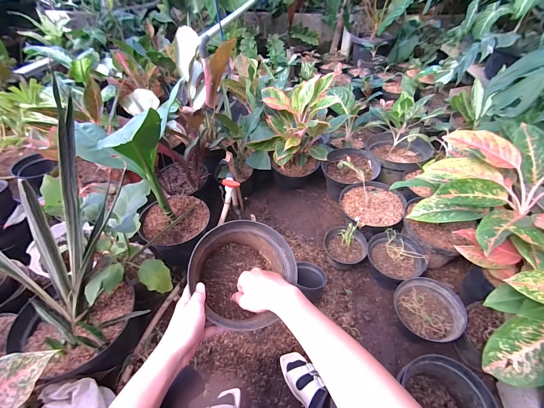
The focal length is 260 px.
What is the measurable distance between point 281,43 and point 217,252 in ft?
7.44

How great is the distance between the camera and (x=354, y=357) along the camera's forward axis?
0.30 m

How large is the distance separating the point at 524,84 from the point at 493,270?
61.4 centimetres

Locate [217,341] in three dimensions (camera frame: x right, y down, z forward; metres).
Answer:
(-0.161, 0.407, 0.765)

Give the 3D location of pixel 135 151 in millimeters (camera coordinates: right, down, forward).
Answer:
(-373, -143, 707)

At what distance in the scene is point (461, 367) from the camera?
1.858 feet

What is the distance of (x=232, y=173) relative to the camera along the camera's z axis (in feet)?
3.35

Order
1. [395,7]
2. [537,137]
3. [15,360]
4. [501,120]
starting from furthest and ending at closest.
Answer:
[395,7] > [501,120] > [537,137] > [15,360]

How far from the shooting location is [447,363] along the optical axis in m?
0.58

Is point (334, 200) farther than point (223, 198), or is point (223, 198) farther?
point (334, 200)

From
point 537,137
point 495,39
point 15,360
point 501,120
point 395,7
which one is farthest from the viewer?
point 395,7

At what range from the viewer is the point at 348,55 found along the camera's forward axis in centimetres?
251.9

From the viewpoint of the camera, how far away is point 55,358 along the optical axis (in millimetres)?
602

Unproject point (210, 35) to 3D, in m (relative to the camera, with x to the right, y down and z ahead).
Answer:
(-0.289, -0.792, 1.220)

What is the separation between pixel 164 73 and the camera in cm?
140.8

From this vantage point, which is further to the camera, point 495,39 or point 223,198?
point 495,39

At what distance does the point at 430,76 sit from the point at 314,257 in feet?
5.66

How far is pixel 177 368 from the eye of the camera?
1.009ft

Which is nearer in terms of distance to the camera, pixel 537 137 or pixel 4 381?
pixel 4 381

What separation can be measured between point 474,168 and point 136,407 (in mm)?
857

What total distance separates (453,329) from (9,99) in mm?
2450

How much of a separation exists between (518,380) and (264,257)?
0.59m

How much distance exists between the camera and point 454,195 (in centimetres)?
67.2
